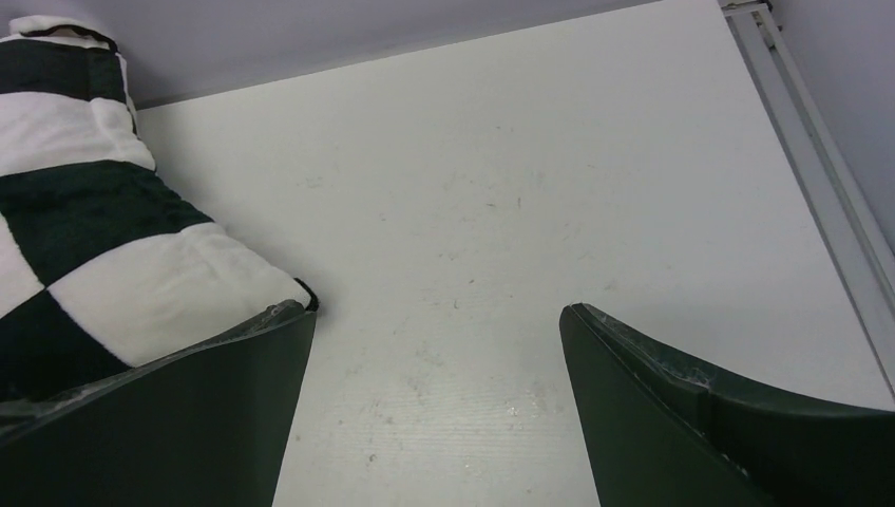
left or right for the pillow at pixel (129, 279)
Should be left.
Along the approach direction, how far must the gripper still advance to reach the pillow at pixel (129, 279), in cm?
Something like 15.3 cm.
